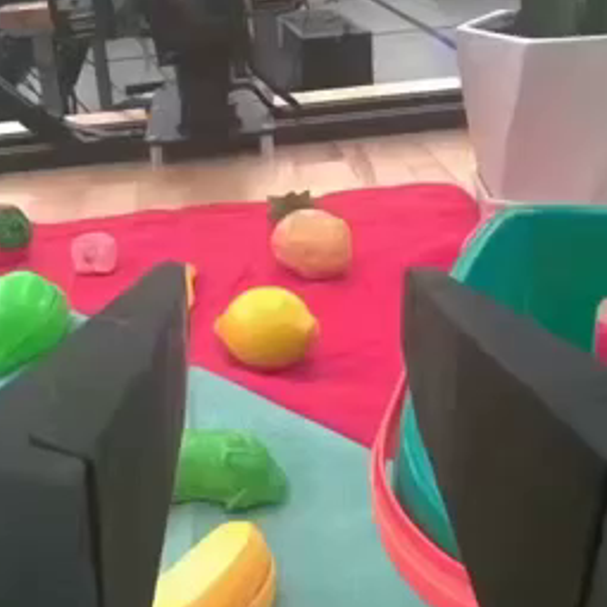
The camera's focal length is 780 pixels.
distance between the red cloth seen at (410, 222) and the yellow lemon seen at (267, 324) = 20.4 centimetres
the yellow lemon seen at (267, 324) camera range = 40.4 centimetres
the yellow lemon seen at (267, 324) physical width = 4.7 centimetres
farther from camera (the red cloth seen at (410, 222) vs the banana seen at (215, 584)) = the red cloth
